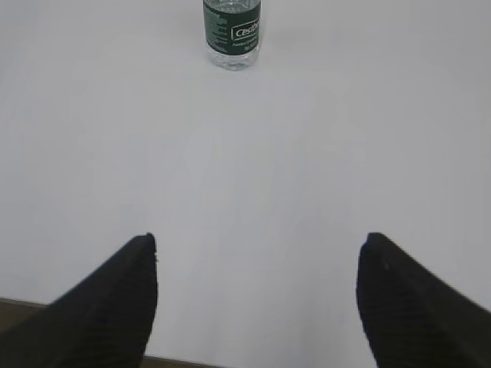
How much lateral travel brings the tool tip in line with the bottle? Should be 1.5 cm left.
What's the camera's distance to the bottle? That's 41.1 cm.
